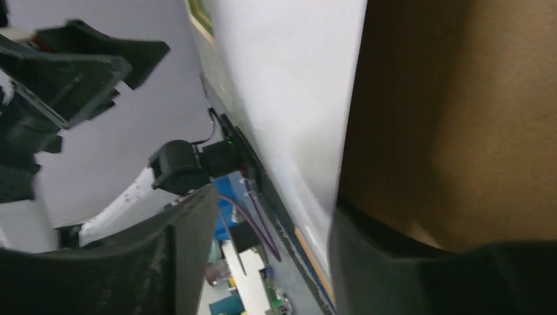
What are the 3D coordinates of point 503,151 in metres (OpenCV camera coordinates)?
(0.065, -0.002, 0.085)

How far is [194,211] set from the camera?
0.108 metres

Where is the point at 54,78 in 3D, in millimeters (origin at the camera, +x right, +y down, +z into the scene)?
(-201, -71, 262)

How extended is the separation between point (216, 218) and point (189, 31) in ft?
2.075

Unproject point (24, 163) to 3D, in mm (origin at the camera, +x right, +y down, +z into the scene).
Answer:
(-301, 7, 348)

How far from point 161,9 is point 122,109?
254 millimetres

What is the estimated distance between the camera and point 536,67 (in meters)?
0.070

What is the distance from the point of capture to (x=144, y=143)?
77.9 cm

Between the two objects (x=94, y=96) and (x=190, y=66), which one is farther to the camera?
(x=190, y=66)

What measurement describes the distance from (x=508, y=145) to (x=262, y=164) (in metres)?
0.348

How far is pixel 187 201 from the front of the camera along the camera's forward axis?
4.58 inches

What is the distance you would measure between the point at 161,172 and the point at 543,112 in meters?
0.490

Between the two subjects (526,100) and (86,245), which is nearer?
(526,100)

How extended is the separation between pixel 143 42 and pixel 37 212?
29.2 centimetres

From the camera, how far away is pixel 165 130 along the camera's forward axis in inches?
30.91

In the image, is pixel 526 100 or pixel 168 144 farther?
pixel 168 144

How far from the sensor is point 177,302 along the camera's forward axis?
93 mm

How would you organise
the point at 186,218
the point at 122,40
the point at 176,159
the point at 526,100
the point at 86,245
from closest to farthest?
the point at 526,100, the point at 186,218, the point at 122,40, the point at 176,159, the point at 86,245

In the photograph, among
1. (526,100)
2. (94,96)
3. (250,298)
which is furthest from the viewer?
(250,298)

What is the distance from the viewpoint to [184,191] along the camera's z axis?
499mm

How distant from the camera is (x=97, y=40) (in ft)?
1.107

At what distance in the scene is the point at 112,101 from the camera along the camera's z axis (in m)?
0.339

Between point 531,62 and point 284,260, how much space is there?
0.506 m
